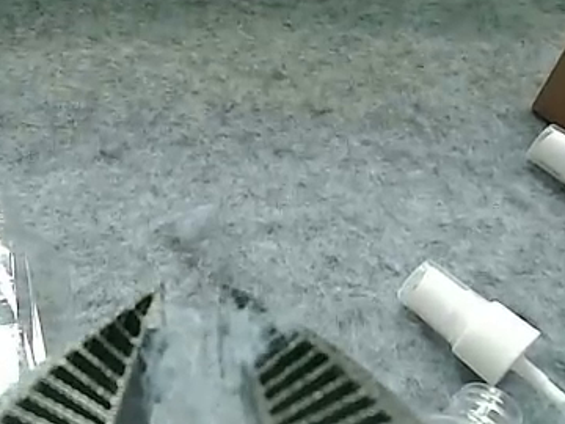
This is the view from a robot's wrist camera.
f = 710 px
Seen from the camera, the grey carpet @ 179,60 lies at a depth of 31 centimeters.
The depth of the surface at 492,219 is 29 centimeters.
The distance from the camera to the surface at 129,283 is 23 centimeters.
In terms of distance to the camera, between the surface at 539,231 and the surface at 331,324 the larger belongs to the surface at 539,231.
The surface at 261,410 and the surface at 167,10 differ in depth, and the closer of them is the surface at 261,410.
